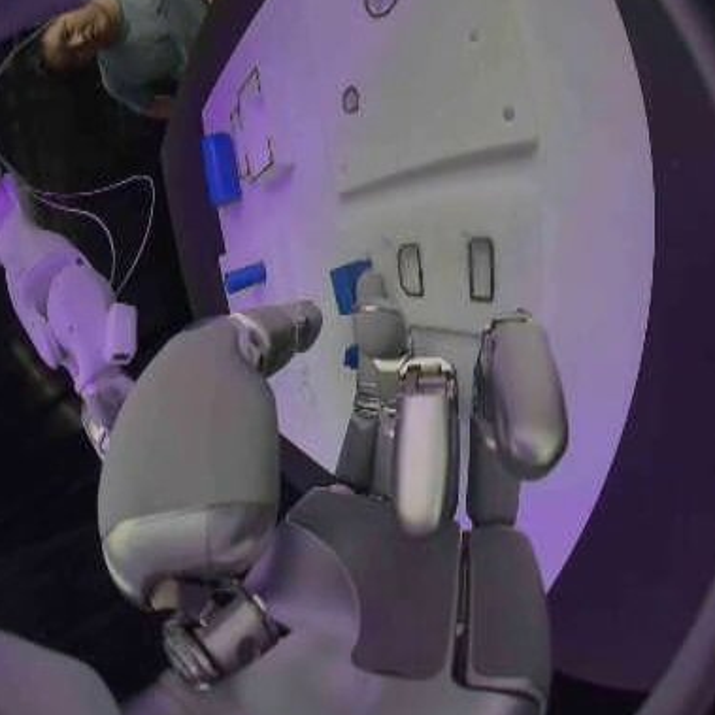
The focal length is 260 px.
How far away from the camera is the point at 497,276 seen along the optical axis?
10.4cm

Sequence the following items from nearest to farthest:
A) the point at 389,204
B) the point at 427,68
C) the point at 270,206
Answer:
the point at 427,68
the point at 389,204
the point at 270,206

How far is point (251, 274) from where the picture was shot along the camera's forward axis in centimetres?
21.0

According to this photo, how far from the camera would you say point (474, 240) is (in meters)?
0.10

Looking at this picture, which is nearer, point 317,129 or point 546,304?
point 546,304

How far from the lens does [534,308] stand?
0.10 metres

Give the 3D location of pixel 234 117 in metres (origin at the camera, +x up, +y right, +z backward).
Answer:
(0.181, -0.110, -0.176)

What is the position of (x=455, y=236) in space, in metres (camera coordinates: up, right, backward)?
(0.045, 0.047, -0.110)

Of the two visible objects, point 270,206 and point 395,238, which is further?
point 270,206

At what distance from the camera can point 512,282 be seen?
0.328 feet

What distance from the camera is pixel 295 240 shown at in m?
0.19

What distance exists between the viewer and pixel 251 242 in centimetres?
23.3

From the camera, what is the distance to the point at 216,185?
20.8cm

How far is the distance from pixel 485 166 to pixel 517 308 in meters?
0.05

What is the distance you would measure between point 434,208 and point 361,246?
5.1 cm

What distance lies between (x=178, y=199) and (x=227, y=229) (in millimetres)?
276

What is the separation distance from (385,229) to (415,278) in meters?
0.03

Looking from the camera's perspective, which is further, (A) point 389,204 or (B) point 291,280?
(B) point 291,280

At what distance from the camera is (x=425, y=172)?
4.29 inches

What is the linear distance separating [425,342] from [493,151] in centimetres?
8.5

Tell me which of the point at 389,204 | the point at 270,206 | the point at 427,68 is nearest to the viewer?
the point at 427,68

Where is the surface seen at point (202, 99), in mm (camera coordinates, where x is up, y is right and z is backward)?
(284, -202, -229)

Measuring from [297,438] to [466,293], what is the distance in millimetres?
238
